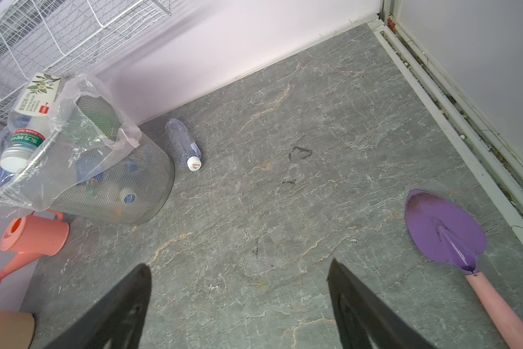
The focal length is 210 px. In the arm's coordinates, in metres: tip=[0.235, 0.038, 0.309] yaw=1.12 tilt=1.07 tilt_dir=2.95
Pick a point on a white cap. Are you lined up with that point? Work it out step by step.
White cap: pixel (16, 157)
Going straight down, the gripper lands at: (318, 287)
Error right in the image ≈ -0.407 m
Error up in the image ≈ 0.173 m
Image right, in the arm's axes = (cos(yaw), sin(yaw)) = (cos(1.12), sin(1.12)) = (0.436, 0.900)
Image up, in the arm's axes = (-sin(yaw), cos(yaw)) = (-0.900, 0.436)
Move = error right × image right + error up × image up = -0.407 × (0.436, 0.900) + 0.173 × (-0.900, 0.436) = (-0.333, -0.291) m
Goal = tip + move = (0.235, 0.038) + (-0.333, -0.291) = (-0.098, -0.253) m
Length of the move = √((-0.333)² + (-0.291)²) = 0.442 m
Lined up (within 0.02 m)? 0.442 ≥ 0.02, so no
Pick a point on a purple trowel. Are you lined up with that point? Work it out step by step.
Purple trowel: pixel (447, 234)
Going straight down, the gripper lands at: (318, 287)
Error right in the image ≈ 0.175 m
Error up in the image ≈ 0.052 m
Image right, in the arm's axes = (cos(yaw), sin(yaw)) = (cos(1.12), sin(1.12)) = (0.436, 0.900)
Image up, in the arm's axes = (-sin(yaw), cos(yaw)) = (-0.900, 0.436)
Move = error right × image right + error up × image up = 0.175 × (0.436, 0.900) + 0.052 × (-0.900, 0.436) = (0.029, 0.180) m
Goal = tip + move = (0.235, 0.038) + (0.029, 0.180) = (0.264, 0.218) m
Length of the move = √(0.029² + 0.180²) = 0.182 m
Lined up (within 0.02 m)? 0.182 ≥ 0.02, so no
